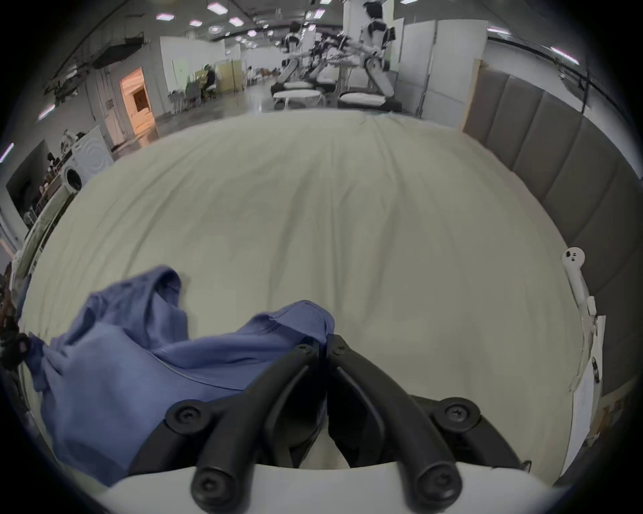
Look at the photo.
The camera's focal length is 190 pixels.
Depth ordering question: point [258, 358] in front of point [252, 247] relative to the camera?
yes

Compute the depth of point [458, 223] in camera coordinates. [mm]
207 mm

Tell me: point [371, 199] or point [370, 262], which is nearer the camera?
point [370, 262]

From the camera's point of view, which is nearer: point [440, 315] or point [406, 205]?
point [440, 315]

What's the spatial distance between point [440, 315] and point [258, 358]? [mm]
148 mm

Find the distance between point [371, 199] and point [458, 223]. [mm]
122 mm

